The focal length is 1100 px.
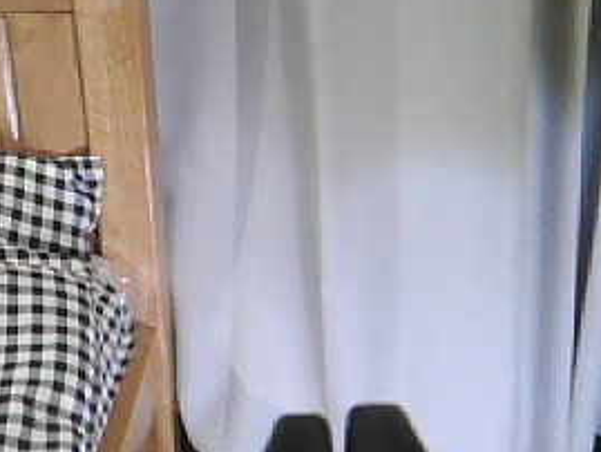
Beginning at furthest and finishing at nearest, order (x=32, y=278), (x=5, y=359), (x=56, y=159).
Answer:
(x=56, y=159)
(x=32, y=278)
(x=5, y=359)

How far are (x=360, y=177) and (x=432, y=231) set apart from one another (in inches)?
4.21

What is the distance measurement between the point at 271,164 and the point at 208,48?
14.2 centimetres

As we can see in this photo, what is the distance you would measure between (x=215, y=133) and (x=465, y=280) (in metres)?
0.325

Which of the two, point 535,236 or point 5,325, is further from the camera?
point 535,236

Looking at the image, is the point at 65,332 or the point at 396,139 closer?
the point at 65,332

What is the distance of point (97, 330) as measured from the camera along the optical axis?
0.986 m

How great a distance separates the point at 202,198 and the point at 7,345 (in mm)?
361

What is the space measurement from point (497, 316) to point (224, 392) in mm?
321

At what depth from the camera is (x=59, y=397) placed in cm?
88.7

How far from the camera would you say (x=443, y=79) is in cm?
117.4

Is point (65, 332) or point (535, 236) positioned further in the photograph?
point (535, 236)

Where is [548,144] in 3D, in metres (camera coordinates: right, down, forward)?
(0.293, -0.096, 1.297)

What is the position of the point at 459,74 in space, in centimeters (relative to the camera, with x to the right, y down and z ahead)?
(17.0, -16.1, 117.1)

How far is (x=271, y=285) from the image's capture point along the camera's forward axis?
1236 mm

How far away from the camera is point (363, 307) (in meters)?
1.230

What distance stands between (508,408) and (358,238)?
11.04 inches

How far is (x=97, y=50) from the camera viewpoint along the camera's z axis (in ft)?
3.487

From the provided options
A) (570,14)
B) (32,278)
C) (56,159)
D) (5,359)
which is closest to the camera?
(5,359)

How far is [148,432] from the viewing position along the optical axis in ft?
3.841

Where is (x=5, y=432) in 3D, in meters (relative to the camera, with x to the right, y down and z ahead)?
(-0.219, 0.154, 0.838)

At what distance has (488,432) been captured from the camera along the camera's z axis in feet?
4.253

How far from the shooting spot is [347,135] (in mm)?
1166
